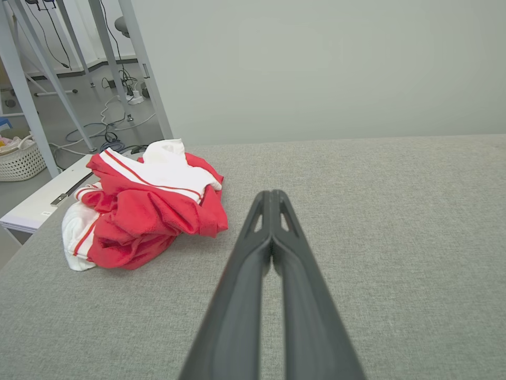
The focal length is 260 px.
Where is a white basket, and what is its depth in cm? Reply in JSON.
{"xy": [13, 165], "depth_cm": 102.3}
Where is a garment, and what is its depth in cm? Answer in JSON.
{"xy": [154, 198], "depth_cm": 24.9}
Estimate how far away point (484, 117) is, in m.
0.634
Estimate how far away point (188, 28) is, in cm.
56.3
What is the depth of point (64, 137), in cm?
140.5
